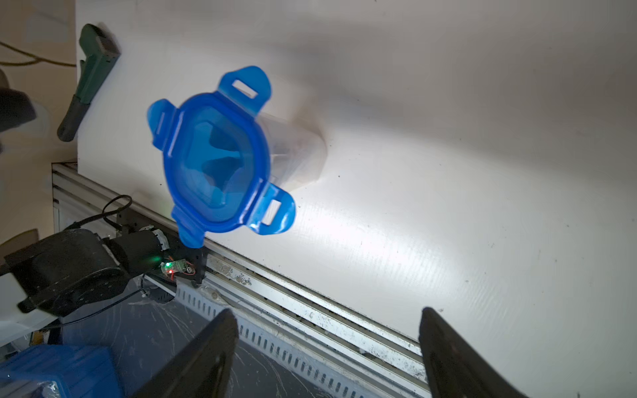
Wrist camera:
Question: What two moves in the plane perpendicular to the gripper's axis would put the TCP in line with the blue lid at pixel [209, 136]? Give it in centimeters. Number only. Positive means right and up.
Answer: [-7.9, 5.4]

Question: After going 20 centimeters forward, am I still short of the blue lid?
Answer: no

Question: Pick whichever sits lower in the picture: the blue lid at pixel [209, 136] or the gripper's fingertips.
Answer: the gripper's fingertips

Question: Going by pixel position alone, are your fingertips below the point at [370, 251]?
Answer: yes

